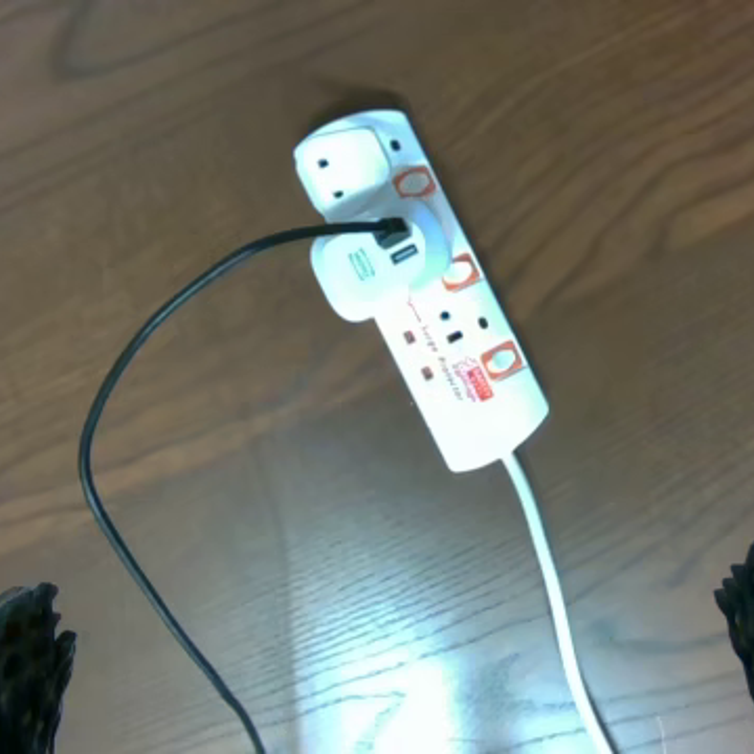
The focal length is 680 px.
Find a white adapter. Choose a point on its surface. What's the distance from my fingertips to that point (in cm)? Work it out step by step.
Where the fingertips would meet: pixel (367, 623), depth ≈ 9.5 cm
White adapter: pixel (405, 281), depth ≈ 34.2 cm
Ahead = object depth − fingertip depth = 34.2 − 9.5 = 24.7 cm
Right of the fingertips ≈ 1.9 cm
Down from the fingertips ≈ -8.1 cm
Straight-line distance = √(ahead² + right² + down²) = √(24.7² + 1.9² + (-8.1)²) = 26.1 cm
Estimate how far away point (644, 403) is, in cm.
38.9
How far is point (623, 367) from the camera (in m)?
0.389
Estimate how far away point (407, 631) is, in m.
0.412
